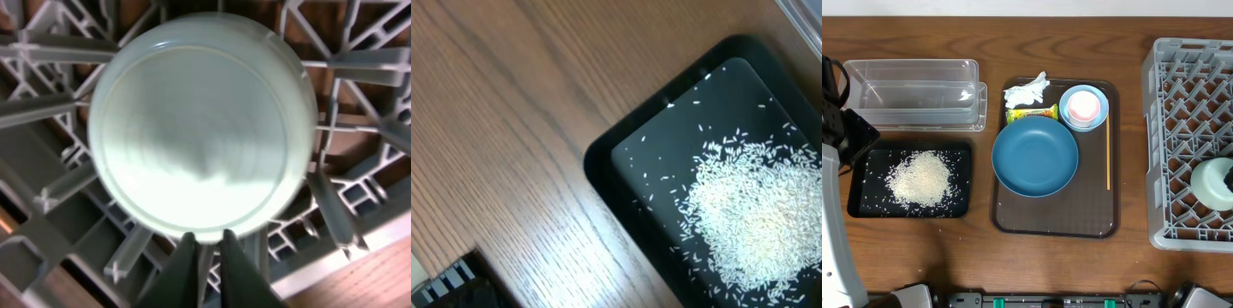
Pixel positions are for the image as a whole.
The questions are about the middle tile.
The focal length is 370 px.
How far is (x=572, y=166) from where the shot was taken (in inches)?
14.72

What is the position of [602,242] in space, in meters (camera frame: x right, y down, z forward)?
(-0.014, 0.088, 0.369)

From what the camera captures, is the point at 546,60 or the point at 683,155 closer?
the point at 683,155

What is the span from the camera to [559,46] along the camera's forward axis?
0.373 metres

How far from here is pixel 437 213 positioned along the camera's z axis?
40.8 centimetres

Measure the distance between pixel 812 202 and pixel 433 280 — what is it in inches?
15.39

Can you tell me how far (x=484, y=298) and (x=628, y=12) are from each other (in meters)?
0.317

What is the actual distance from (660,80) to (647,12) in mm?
66

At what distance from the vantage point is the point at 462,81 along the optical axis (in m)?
0.397

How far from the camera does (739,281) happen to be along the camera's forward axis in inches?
13.30

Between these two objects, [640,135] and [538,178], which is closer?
[640,135]

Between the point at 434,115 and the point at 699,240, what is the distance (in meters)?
0.303

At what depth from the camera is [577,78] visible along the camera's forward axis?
37.0 cm

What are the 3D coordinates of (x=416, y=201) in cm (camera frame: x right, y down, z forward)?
(-21.5, 5.1, 41.3)

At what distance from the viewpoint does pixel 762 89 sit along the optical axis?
331mm

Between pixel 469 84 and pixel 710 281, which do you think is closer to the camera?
pixel 710 281

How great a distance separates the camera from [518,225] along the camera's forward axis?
0.388 metres
